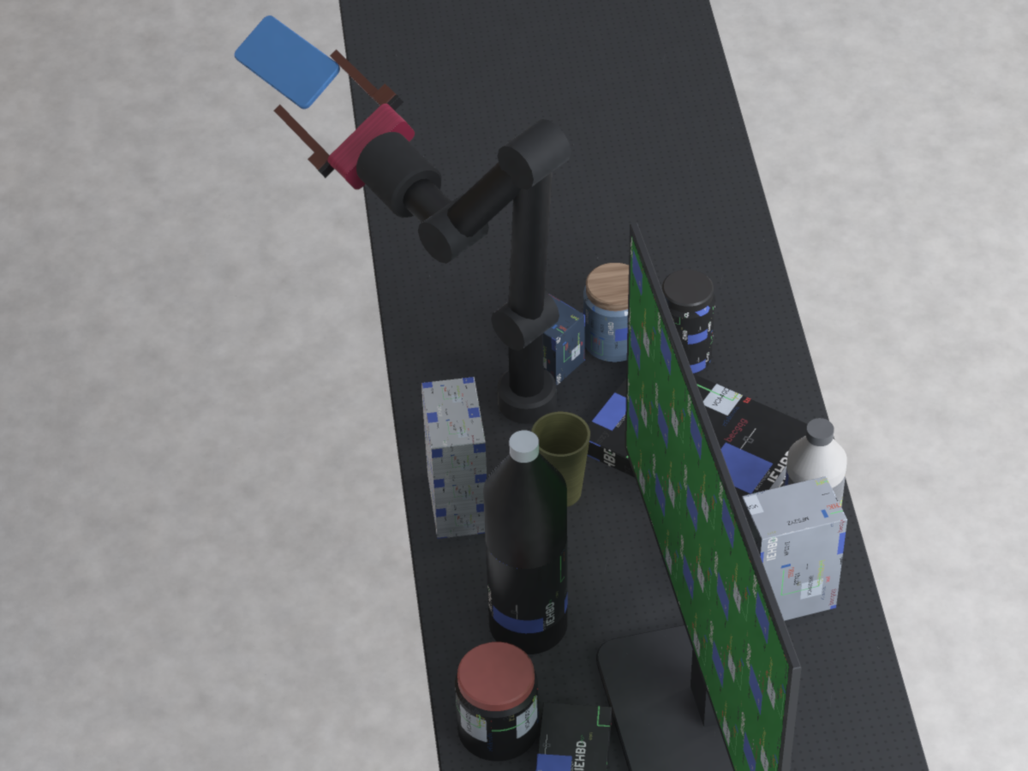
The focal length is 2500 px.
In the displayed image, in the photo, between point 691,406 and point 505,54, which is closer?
point 691,406

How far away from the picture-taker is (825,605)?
2790mm

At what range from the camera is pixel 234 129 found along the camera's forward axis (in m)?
4.691

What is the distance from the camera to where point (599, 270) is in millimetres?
3013

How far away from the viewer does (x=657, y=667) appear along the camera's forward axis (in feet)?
8.985

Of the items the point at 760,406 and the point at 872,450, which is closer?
the point at 760,406

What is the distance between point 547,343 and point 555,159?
1.187 feet

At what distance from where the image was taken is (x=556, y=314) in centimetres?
289.6

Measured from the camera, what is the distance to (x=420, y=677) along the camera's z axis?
12.635 feet

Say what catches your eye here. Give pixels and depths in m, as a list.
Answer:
- jar (692,313): 2.956 m
- cup (564,448): 2.899 m

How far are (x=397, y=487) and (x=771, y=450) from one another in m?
1.285

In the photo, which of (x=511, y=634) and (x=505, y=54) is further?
(x=505, y=54)

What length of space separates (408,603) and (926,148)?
138.8 centimetres

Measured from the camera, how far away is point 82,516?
13.374 ft

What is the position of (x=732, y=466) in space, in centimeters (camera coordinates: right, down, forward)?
(25.3, 9.4, 290.4)

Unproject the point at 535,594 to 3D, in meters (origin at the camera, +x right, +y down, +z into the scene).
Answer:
(0.023, 0.224, 2.685)

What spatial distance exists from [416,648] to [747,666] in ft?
5.189

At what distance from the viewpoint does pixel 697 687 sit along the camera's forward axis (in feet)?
8.791
